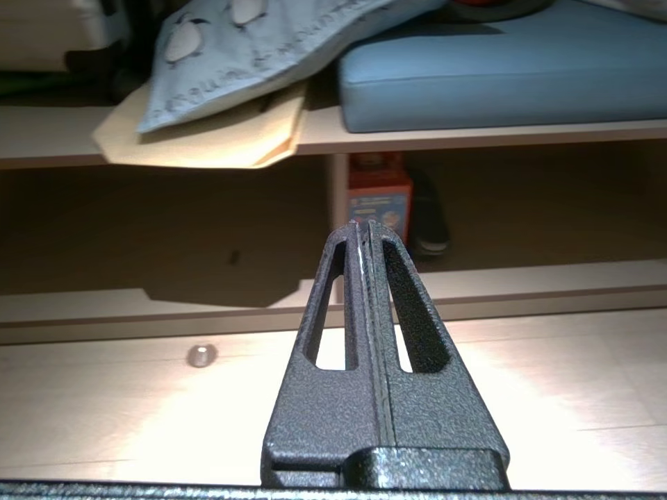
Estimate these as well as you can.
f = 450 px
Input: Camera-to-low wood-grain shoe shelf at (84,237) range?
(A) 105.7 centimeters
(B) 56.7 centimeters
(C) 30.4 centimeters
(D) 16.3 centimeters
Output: A
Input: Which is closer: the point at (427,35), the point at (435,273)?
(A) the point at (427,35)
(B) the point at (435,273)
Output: A
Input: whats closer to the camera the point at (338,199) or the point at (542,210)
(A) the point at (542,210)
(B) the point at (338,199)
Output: B
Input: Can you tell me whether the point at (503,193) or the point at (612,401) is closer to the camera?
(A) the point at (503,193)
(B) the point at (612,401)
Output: B
